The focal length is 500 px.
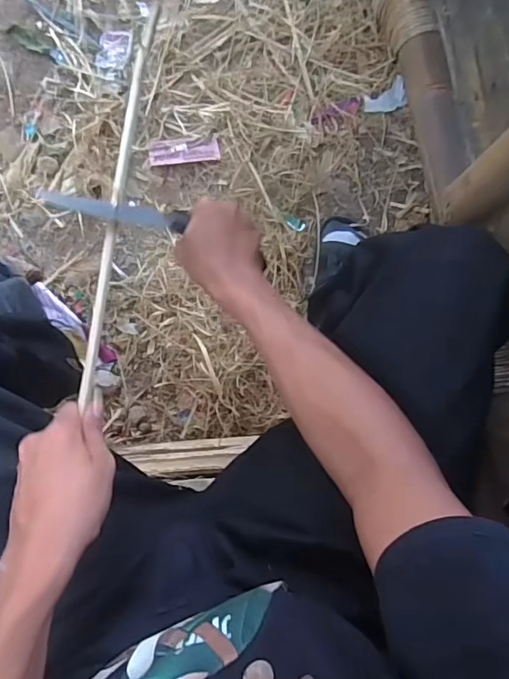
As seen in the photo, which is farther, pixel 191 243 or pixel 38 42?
pixel 38 42

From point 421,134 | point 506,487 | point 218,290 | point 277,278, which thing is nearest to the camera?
point 218,290

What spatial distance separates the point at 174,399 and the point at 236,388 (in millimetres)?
118

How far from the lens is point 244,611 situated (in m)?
0.330

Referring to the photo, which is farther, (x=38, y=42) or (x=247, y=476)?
(x=38, y=42)

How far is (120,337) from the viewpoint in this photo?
0.891 m

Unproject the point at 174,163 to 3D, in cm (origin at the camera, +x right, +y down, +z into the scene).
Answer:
(-14.3, -31.4, 91.5)

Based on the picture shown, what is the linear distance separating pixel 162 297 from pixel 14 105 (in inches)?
17.91

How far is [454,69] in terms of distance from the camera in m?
0.653

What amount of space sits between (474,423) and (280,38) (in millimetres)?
817

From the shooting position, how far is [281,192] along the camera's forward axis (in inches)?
35.53

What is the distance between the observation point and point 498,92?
0.647 m

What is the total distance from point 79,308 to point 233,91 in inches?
18.77

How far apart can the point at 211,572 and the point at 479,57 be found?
0.686 metres

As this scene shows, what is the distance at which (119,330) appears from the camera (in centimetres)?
89.0

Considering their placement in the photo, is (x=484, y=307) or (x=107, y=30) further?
(x=107, y=30)

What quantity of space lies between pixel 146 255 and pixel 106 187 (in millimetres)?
153

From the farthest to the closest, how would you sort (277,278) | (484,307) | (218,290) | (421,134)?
(277,278)
(421,134)
(218,290)
(484,307)

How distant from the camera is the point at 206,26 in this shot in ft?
3.083

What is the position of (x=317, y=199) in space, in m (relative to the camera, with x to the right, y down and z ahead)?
(0.114, -0.248, 0.901)

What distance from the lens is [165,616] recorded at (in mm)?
382

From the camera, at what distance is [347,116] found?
91.3 cm

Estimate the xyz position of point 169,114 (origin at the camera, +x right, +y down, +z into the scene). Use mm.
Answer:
(-153, -402, 919)
